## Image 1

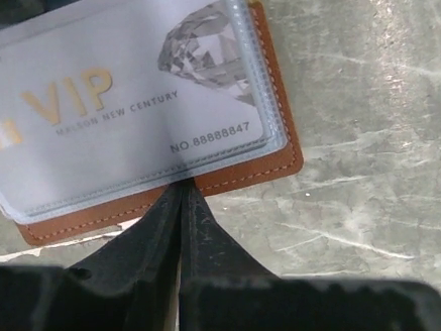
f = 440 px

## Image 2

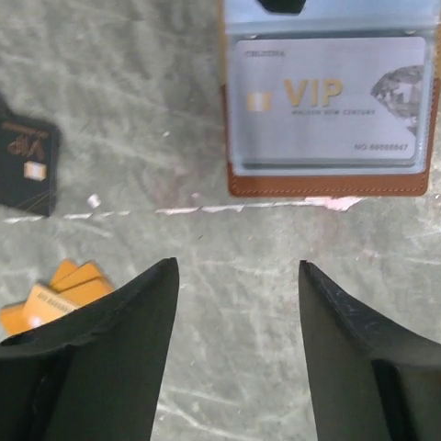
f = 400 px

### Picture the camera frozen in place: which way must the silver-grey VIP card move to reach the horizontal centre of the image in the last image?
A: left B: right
A

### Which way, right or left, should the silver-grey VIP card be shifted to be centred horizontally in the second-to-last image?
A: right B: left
A

